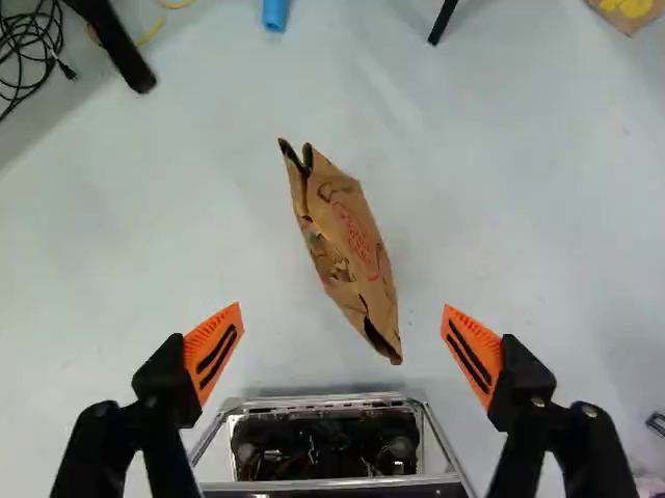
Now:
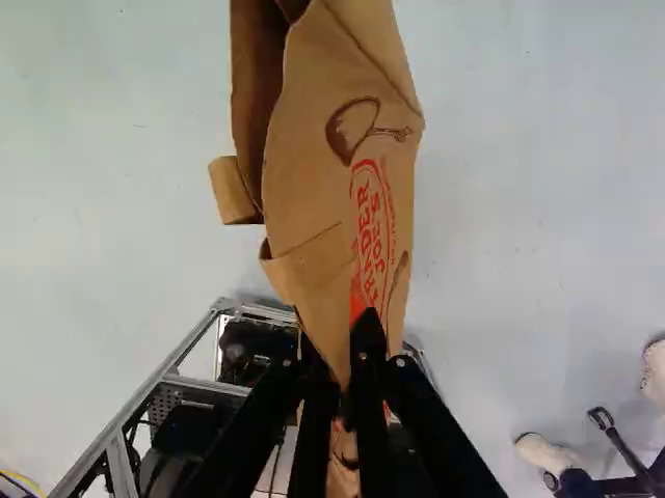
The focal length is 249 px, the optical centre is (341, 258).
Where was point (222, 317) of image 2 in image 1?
[230, 418]
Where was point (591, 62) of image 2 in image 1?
[470, 125]
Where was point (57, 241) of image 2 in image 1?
[84, 381]
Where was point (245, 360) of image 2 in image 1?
[257, 459]
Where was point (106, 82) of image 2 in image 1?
[117, 244]
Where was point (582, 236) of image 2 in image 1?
[534, 250]
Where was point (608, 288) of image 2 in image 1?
[589, 289]
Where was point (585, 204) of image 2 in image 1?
[522, 224]
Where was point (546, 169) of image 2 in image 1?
[472, 209]
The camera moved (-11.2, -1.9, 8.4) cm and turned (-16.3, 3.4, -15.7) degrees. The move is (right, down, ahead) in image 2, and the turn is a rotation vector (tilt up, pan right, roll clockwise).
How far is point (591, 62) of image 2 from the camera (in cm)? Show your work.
Same point in image 1: (470, 125)
Lens distortion: too large to triangulate
Depth ≈ 51.5 cm
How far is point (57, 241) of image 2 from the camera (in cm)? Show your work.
Same point in image 1: (84, 381)
Lens distortion: too large to triangulate
Depth ≈ 65.7 cm
